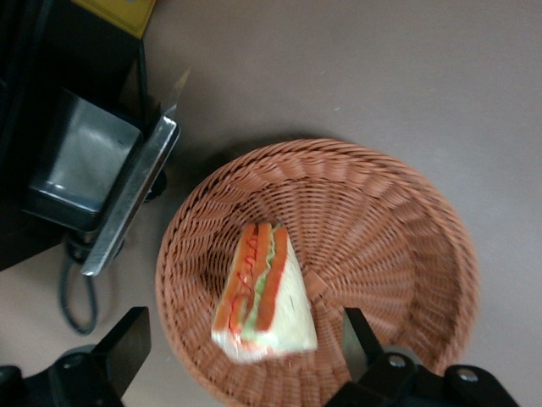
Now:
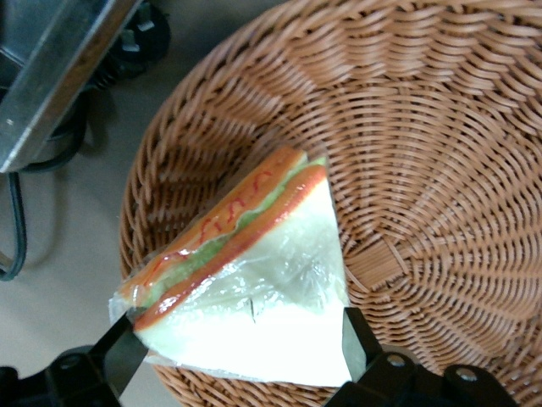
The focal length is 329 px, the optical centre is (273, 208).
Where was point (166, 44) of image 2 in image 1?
[164, 183]
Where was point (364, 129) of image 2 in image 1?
[283, 211]
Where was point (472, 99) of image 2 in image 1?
[338, 184]
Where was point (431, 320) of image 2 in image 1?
hidden
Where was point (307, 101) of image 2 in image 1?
[249, 199]
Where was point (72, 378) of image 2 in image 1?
on the gripper
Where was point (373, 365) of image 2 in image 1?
on the gripper
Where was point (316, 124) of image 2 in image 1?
[256, 212]
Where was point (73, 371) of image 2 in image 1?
on the gripper
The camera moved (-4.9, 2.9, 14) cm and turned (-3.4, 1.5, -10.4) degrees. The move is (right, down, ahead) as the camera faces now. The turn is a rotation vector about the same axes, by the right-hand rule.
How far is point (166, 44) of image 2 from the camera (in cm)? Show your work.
Same point in image 1: (164, 183)
Lens distortion: small
With the camera's turn undone = (164, 183) rotated by (3.4, -1.5, 10.4) degrees = (162, 143)
Disparity in y = 143 - 44 = 99 px
Pixels from centre = 143 - 208 = -65 px
Depth = (focal length * move down - pixels from centre * move ahead) / disparity = (329 * 2.9 - (-65) * 14) / 99 = (954.1 - (-910)) / 99 = 1864.1 / 99 = 18.8 cm
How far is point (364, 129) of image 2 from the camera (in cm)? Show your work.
Same point in image 1: (283, 211)
Lens distortion: small
With the camera's turn undone = (283, 211) rotated by (3.4, -1.5, 10.4) degrees = (275, 193)
Disparity in x = 275 - 364 = -89 px
Pixels from centre = 275 - 273 = 2 px
Depth = (focal length * move right - pixels from centre * move ahead) / disparity = (329 * (-4.9) - 2 * 14) / (-89) = (-1612.1 - 28) / (-89) = -1640.1 / (-89) = 18.4 cm
